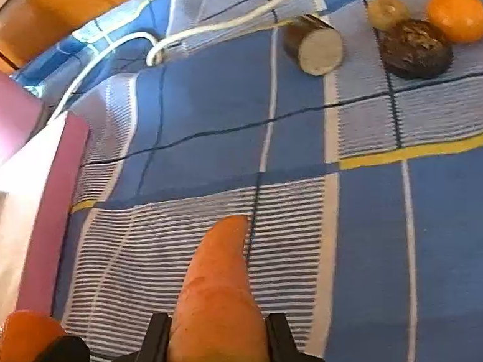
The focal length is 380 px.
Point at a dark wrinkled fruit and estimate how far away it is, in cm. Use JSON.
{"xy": [417, 50], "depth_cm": 16.9}
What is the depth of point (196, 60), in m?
0.29
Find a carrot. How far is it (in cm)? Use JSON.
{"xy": [216, 350], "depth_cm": 9.6}
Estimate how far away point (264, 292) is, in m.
0.17
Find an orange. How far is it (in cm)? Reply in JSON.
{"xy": [459, 13], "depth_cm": 15.9}
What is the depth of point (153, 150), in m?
0.28
